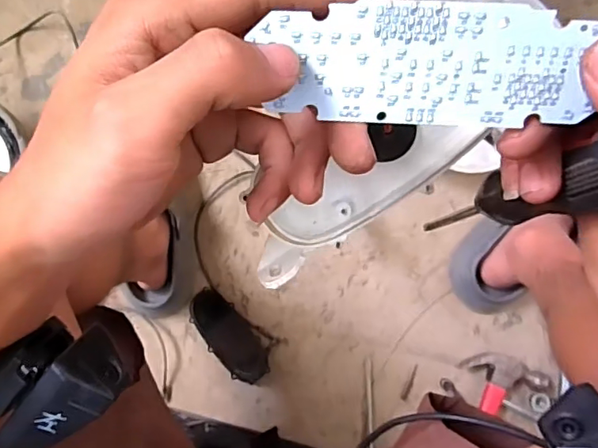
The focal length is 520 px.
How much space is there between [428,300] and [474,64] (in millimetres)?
588

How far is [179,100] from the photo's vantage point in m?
0.129

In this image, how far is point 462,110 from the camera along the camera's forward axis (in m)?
0.174

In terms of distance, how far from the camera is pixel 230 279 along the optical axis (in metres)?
0.697

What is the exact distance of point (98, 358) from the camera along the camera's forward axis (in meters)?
0.211

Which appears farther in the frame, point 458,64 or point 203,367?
point 203,367

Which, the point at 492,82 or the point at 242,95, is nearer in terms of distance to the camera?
the point at 242,95

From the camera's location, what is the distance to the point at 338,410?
2.335ft

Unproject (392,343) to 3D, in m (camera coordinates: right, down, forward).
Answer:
(0.112, 0.151, 0.722)

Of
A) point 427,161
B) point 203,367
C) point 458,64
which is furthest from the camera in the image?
point 203,367

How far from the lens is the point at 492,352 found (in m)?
0.733

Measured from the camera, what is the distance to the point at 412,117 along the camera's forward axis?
174 millimetres

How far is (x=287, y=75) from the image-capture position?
0.148 metres

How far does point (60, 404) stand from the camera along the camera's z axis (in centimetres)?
20.5

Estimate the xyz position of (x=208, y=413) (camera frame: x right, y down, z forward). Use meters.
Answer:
(-0.122, 0.244, 0.688)

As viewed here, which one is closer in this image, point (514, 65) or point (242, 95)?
point (242, 95)

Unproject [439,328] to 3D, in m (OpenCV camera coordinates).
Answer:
(0.172, 0.130, 0.730)

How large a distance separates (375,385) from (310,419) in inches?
3.68

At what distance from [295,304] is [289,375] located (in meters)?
0.091

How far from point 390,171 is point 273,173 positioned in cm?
6.1

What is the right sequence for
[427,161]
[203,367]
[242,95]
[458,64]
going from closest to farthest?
[242,95], [458,64], [427,161], [203,367]

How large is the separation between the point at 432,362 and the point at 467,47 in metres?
0.620

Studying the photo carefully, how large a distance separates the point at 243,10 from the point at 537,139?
0.101 metres
